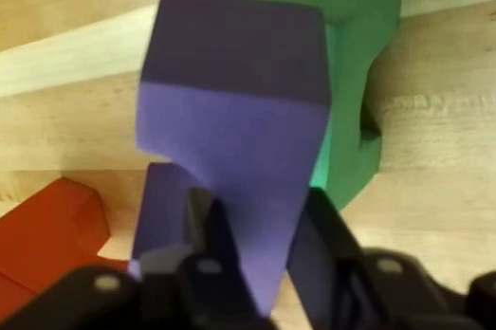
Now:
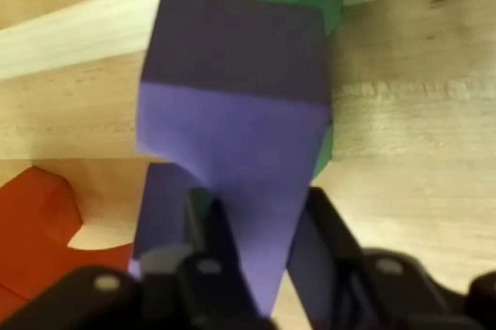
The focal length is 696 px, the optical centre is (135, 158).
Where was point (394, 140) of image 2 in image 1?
[444, 152]
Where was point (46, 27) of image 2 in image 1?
[87, 38]
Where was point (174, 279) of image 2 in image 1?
on the gripper
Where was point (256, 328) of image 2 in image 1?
on the gripper
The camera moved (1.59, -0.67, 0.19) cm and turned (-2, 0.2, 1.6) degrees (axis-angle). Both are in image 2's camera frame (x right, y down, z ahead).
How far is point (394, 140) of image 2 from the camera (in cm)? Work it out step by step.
Match in image 1: (444, 152)
Lens distortion: small
With the camera's turn undone = (444, 152) rotated by (2, -0.2, -1.6) degrees = (441, 119)
Parallax in x = 441 - 394 = 47 px
Pixels from centre = 441 - 135 = 306 px
Depth = (focal length × move right - pixels from centre × move ahead) / parallax = (696 × 1.59 - 306 × 0.19) / 47 = (1106.64 - 58.14) / 47 = 1048.5 / 47 = 22.3 cm
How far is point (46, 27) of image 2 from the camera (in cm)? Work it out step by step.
Match in image 1: (87, 38)
Lens distortion: small
With the camera's turn undone = (87, 38) rotated by (2, -0.2, -1.6) degrees = (81, 14)
Parallax in x = 81 - 46 = 35 px
Pixels from centre = 81 - 135 = -54 px
Depth = (focal length × move right - pixels from centre × move ahead) / parallax = (696 × 1.59 - (-54) × 0.19) / 35 = (1106.64 - (-10.26)) / 35 = 1116.9 / 35 = 31.9 cm
